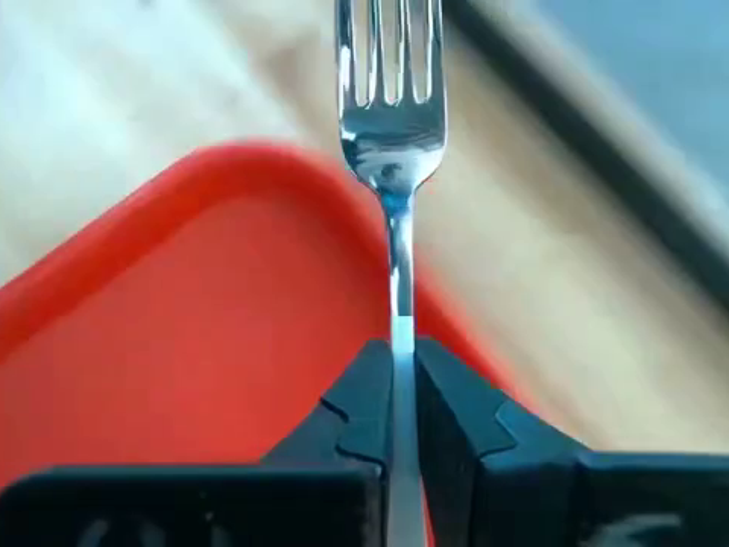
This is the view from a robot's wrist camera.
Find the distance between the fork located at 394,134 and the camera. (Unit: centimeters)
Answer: 11.3 cm
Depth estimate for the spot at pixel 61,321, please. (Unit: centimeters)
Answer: 24.0 cm
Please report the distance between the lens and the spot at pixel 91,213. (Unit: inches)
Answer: 9.9 in
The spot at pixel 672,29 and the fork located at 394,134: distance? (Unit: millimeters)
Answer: 237 mm
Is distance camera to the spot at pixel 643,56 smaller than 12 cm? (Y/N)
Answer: N
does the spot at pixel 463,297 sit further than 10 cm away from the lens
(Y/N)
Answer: Y
